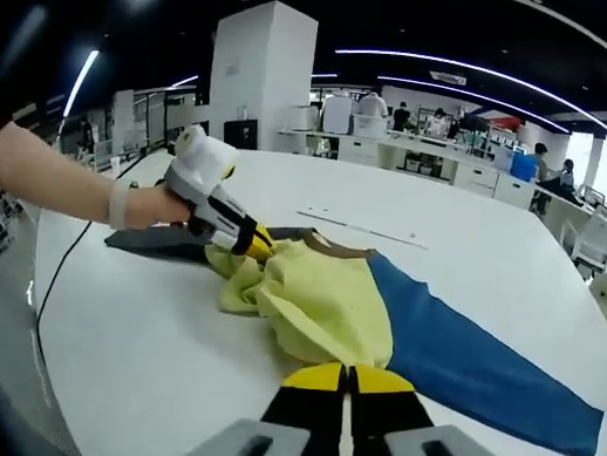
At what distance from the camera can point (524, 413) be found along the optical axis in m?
0.113

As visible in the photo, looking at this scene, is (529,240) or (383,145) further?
(383,145)

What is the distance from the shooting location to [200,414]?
0.527 ft

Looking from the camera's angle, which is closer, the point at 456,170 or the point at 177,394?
the point at 177,394

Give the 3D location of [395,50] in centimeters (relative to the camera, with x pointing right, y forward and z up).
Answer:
(158.3, 363.9, 350.0)

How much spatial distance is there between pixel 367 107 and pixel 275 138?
3.861 feet

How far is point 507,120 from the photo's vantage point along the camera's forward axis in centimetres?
389.4

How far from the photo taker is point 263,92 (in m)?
2.470

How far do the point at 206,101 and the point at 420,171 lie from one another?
3859mm

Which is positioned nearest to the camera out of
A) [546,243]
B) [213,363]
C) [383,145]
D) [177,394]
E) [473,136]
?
[177,394]

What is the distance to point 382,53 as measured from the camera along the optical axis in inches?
150.39

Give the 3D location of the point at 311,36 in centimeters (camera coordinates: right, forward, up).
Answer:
(-2.7, 271.0, 269.1)

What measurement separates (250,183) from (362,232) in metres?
0.409

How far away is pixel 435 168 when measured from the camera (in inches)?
159.81

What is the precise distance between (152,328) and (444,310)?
369mm

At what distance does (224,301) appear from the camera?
0.281 m

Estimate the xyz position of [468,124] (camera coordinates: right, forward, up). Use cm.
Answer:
(357.9, 431.8, 245.8)

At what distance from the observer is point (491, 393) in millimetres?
149

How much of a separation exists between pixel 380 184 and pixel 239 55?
9.307 ft

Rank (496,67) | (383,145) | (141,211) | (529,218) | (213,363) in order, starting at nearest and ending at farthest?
1. (213,363)
2. (141,211)
3. (529,218)
4. (383,145)
5. (496,67)

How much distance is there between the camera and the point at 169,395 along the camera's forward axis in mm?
172

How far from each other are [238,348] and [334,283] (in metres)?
0.140
